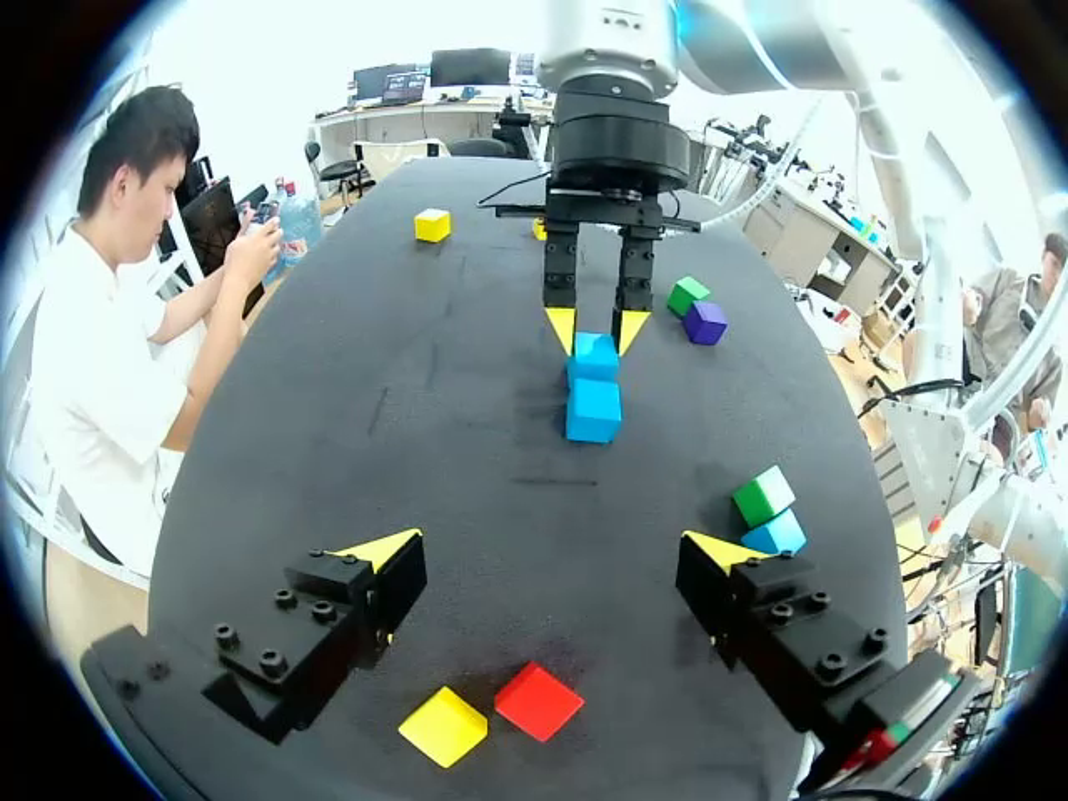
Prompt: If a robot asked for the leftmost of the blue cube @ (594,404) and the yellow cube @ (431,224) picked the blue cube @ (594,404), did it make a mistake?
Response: Yes.

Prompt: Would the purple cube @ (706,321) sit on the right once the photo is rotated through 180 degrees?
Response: No.

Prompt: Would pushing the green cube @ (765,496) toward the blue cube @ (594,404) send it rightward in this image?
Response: No.

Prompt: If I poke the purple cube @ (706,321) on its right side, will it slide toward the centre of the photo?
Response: Yes.

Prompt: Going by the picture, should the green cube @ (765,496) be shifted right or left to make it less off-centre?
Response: Left.

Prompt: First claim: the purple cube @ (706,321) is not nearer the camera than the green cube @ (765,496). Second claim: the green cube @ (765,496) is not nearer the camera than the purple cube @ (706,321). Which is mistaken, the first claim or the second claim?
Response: The second claim.

